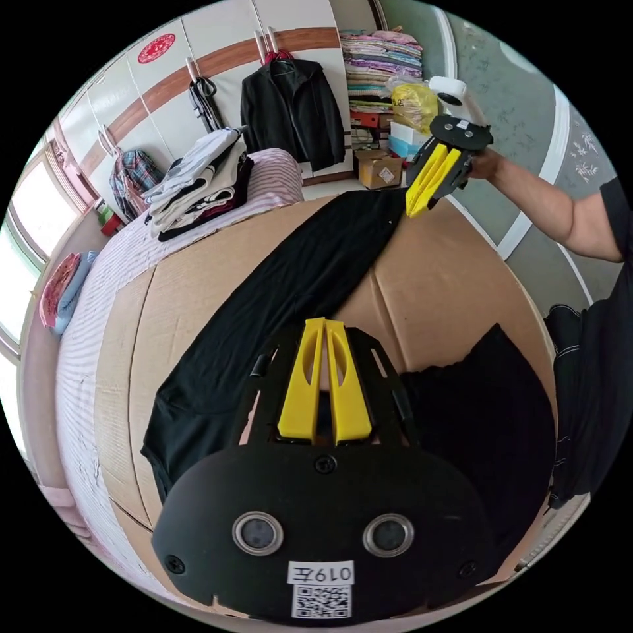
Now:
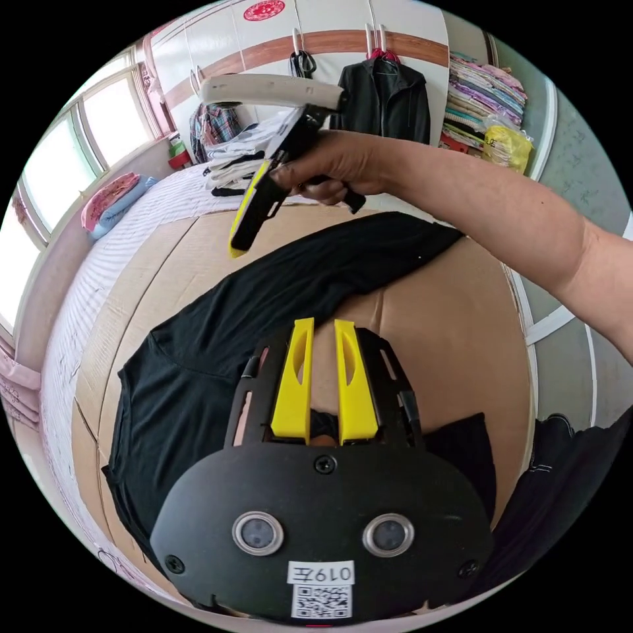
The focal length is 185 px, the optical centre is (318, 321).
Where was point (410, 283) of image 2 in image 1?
[390, 246]
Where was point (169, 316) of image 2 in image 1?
[169, 370]
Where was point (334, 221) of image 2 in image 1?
[300, 218]
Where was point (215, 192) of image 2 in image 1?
[161, 237]
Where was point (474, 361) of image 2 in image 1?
[471, 288]
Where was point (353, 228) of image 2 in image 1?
[319, 219]
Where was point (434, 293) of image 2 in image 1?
[413, 246]
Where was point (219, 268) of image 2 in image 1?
[202, 301]
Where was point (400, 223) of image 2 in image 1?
[356, 199]
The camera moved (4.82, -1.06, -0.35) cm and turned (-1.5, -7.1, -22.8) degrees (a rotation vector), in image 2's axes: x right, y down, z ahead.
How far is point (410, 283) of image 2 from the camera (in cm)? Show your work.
Same point in image 1: (390, 246)
Lens distortion: too large to triangulate
Estimated depth ≈ 24.4 cm
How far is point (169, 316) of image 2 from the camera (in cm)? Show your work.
Same point in image 1: (169, 370)
Lens distortion: too large to triangulate
Estimated depth ≈ 27.9 cm
